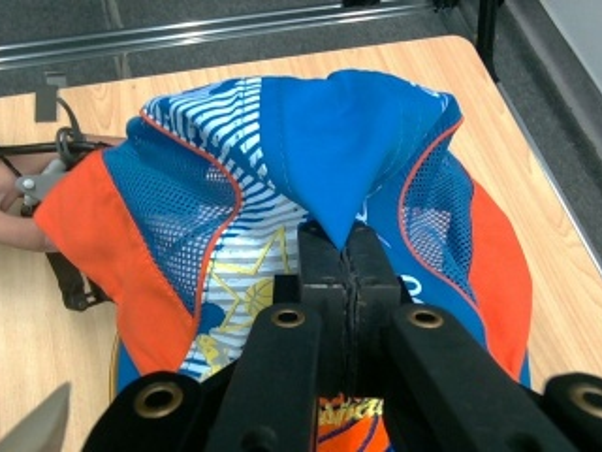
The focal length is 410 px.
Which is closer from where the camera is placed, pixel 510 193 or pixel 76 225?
pixel 76 225

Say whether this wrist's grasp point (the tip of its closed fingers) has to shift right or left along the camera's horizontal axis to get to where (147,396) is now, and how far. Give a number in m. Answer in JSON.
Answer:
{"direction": "left", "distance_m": 0.030}

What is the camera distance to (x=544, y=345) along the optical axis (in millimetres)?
407

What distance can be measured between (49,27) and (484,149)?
132.8cm

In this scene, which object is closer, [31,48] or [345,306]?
[345,306]

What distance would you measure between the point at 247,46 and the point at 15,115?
1.04 m

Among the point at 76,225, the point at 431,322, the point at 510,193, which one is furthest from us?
the point at 510,193

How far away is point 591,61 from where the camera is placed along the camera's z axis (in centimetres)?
132.3

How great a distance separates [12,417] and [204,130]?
334 mm

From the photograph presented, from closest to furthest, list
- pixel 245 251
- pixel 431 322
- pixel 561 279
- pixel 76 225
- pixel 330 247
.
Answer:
pixel 431 322, pixel 330 247, pixel 245 251, pixel 76 225, pixel 561 279

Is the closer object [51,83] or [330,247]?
[330,247]

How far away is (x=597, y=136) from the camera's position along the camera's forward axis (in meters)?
1.33

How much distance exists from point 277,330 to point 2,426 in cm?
36.5

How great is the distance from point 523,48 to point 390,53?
1.23 m

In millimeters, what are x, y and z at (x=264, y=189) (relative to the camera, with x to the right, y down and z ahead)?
(-11, -11, 118)

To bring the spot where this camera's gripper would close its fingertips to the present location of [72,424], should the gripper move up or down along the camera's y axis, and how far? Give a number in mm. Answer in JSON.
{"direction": "down", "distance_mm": 151}

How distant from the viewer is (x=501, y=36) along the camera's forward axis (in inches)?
58.06

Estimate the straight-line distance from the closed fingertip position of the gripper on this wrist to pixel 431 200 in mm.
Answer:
53

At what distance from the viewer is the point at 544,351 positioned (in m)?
0.41

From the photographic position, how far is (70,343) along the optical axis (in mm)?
344

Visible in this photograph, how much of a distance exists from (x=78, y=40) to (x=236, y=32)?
477 millimetres

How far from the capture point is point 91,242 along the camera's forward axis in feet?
0.54

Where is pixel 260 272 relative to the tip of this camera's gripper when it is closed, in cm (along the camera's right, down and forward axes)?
(-2.0, 0.5, 0.9)

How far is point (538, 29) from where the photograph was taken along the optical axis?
1455 millimetres

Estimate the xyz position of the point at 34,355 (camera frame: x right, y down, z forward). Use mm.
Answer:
(-223, 108, 337)

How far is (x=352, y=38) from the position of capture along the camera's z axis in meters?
1.41

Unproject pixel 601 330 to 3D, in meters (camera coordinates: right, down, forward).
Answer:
(0.312, 0.109, 0.424)
